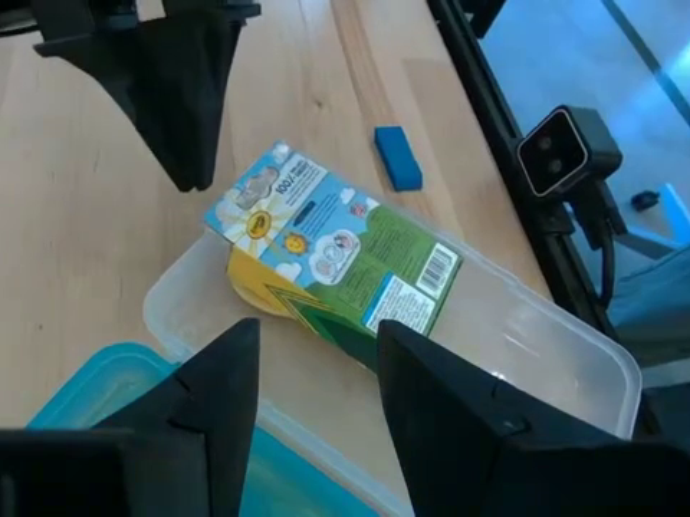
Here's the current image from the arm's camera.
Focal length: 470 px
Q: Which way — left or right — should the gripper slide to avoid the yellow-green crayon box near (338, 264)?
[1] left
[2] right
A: [1]
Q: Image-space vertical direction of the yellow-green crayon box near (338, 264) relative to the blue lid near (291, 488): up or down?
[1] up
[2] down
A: [1]
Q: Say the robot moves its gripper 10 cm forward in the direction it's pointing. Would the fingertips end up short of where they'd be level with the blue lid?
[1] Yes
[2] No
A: [2]
